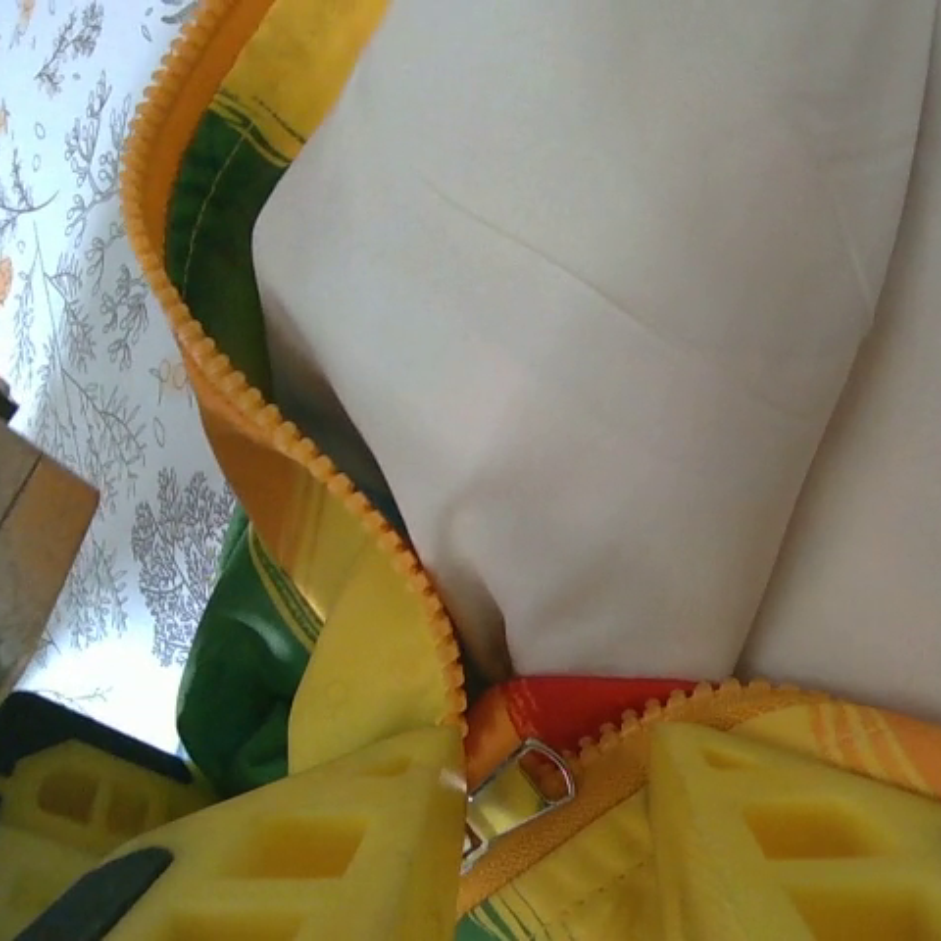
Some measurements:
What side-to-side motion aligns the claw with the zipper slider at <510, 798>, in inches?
My estimate is 0.2 in left.
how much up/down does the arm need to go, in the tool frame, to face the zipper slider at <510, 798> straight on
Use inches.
Target offset 0.2 in down.
